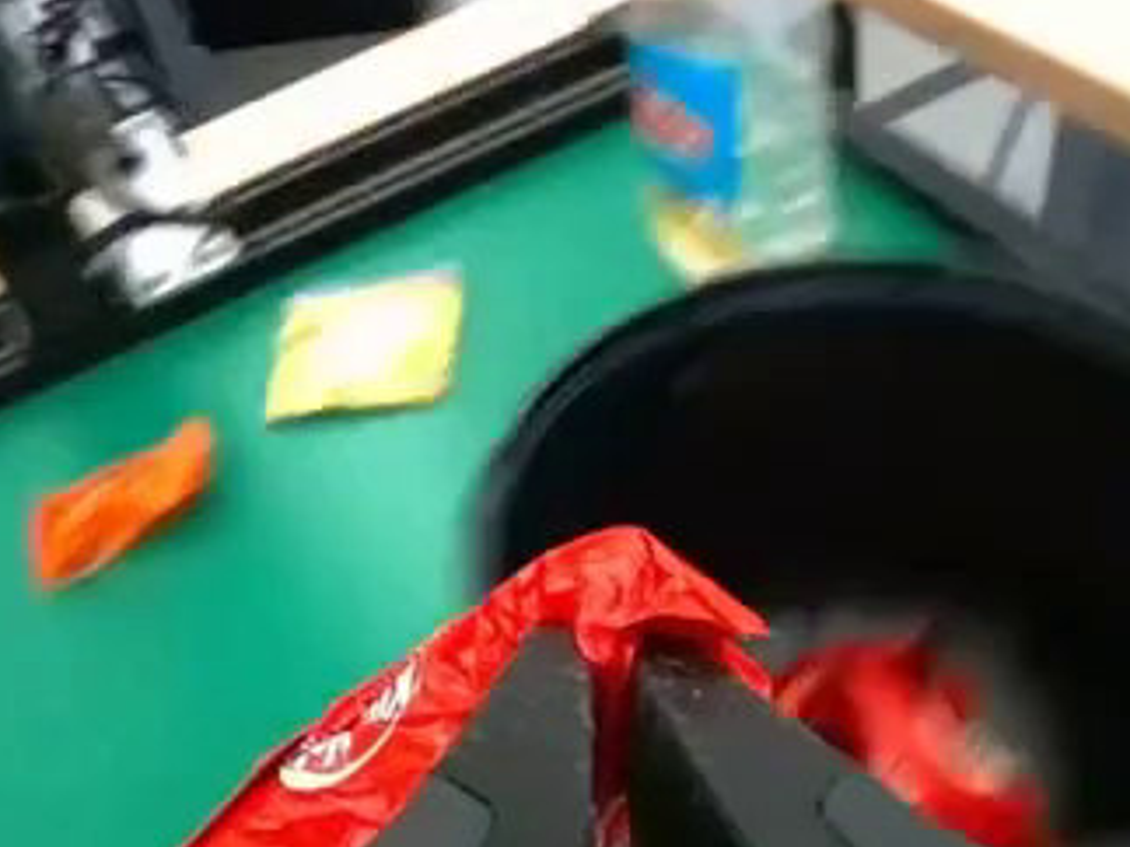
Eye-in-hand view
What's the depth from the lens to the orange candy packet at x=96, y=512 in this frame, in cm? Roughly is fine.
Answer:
Around 47cm.
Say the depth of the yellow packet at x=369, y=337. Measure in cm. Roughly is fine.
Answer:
Around 52cm.
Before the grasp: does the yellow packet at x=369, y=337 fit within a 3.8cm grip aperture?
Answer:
No.
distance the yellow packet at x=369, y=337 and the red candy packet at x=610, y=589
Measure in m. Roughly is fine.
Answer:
Around 0.42m.
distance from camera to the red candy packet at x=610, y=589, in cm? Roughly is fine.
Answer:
Around 11cm.
